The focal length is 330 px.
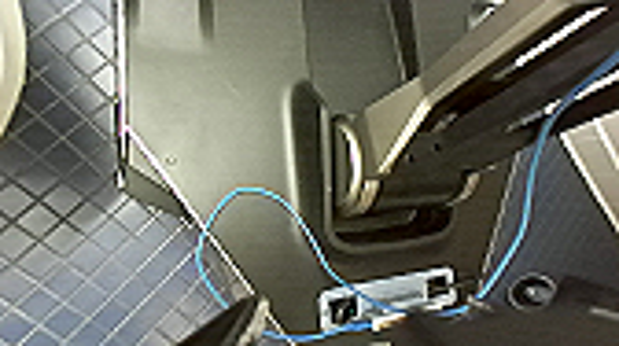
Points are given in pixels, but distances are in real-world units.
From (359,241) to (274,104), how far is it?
205 mm

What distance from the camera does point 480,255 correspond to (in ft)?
1.71

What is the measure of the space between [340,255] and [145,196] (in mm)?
263

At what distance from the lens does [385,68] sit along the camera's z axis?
532 mm

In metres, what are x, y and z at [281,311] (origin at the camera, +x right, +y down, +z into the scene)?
(-0.028, 0.153, 0.392)

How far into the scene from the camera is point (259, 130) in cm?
40.5

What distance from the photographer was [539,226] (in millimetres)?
1086

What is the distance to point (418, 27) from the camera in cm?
52.5

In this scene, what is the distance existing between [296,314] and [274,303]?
3.3 centimetres

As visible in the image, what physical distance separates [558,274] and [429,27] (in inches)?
41.87

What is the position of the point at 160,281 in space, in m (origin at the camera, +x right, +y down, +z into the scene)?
(-0.285, 0.197, 0.649)

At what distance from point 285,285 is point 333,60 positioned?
332 millimetres

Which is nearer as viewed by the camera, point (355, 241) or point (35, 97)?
point (355, 241)

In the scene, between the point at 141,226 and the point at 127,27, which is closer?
the point at 127,27

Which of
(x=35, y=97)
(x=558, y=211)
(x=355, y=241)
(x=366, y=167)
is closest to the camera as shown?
(x=366, y=167)

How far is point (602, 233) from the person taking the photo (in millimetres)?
1223

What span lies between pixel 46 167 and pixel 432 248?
2.168 feet

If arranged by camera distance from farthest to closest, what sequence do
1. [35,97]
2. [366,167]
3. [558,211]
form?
[558,211]
[35,97]
[366,167]

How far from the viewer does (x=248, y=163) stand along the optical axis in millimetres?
395

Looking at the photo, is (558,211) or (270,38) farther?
(558,211)

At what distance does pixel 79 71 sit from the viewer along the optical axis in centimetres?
59.4

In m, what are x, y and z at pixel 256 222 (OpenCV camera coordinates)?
(-0.058, 0.048, 0.390)

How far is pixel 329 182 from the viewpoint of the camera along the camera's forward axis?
15.50 inches
